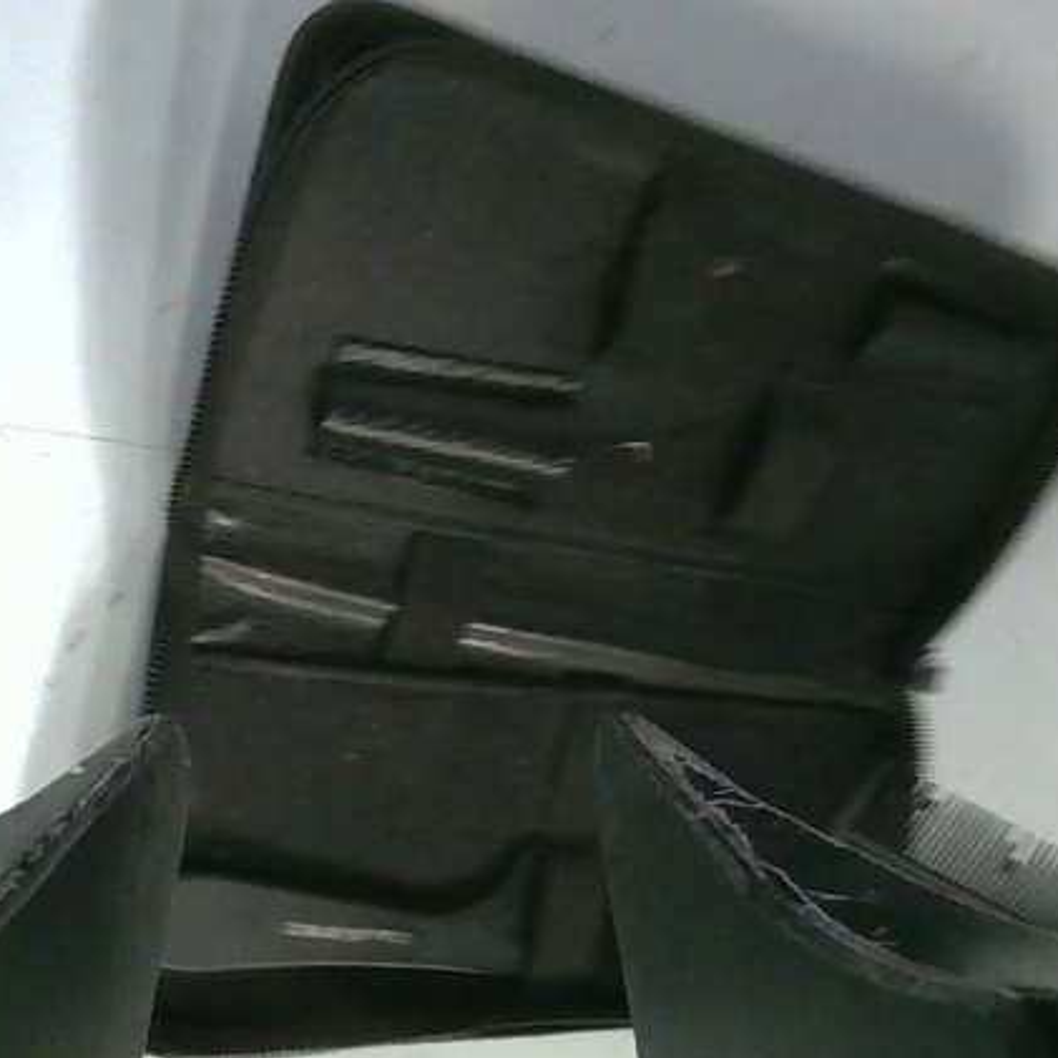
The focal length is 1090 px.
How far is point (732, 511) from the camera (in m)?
0.254
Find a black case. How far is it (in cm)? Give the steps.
Location: (647, 403)
Endpoints: (385, 1039), (723, 138)
Apparent span = √((723 − 385)² + (1039 − 138)²) = 962 px
True span ≈ 20.7 cm
Distance = focal length × true span / apparent span = 1090 × 20.7 / 962 = 23.5 cm
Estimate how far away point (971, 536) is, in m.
0.285
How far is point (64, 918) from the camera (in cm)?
9.2
